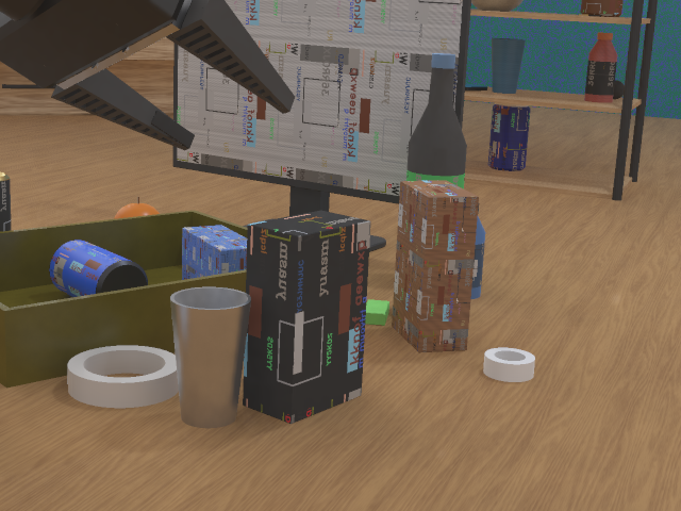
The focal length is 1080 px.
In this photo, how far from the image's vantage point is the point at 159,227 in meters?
1.43

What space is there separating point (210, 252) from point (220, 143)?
0.45 meters

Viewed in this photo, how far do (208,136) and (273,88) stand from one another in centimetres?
111.3

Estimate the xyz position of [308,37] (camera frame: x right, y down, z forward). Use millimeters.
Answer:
(-47, -314, 1558)

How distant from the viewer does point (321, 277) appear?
0.95 meters

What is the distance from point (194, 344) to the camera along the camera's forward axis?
91.7 centimetres

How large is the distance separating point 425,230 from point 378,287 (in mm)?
285

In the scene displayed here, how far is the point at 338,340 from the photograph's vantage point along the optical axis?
38.90 inches

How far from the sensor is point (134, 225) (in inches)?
55.22

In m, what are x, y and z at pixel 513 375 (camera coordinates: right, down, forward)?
(0.174, 0.120, 1.086)

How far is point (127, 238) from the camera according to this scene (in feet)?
4.59

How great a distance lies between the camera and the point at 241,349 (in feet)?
3.07

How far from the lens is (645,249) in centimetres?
170.0

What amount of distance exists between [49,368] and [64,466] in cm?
19.9

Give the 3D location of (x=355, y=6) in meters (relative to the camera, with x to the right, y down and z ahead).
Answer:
(0.022, -0.346, 1.506)

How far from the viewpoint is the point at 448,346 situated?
1171mm

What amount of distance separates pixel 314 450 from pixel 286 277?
0.490 feet

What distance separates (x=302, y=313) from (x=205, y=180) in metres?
1.21
